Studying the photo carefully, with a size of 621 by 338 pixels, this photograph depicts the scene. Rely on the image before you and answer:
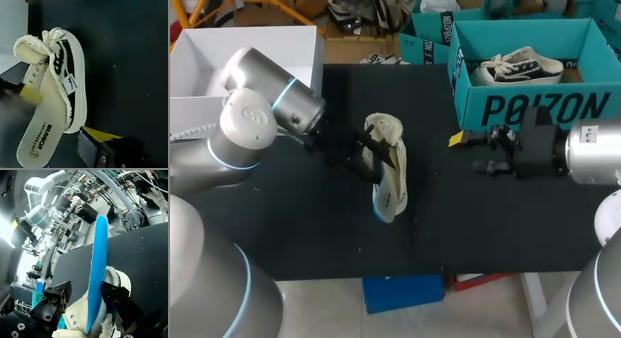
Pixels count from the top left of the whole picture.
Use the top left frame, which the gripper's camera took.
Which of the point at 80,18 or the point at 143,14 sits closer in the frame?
the point at 143,14

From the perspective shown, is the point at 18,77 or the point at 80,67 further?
the point at 18,77

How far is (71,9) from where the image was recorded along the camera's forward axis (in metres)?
0.464

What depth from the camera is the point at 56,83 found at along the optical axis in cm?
30.5

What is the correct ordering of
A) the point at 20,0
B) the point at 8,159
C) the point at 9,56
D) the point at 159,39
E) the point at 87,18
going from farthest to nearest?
the point at 20,0, the point at 9,56, the point at 8,159, the point at 87,18, the point at 159,39

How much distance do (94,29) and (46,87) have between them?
190 millimetres

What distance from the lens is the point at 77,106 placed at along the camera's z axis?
1.095ft

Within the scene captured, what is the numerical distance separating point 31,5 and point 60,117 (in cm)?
53.4

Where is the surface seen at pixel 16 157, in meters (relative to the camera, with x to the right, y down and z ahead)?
(-0.190, 0.231, 0.446)

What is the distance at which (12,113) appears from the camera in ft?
1.697

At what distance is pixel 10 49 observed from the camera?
498mm

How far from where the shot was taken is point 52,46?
1.168 feet

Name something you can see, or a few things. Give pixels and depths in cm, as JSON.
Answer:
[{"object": "shoe", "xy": [58, 80], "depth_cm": 30.5}]

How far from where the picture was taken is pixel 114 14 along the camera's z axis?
0.366 metres

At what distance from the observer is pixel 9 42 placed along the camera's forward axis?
0.499 m

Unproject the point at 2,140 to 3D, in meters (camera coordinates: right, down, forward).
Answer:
(-0.275, 0.209, 0.513)

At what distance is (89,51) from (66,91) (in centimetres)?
12.0

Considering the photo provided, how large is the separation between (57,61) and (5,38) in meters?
0.279
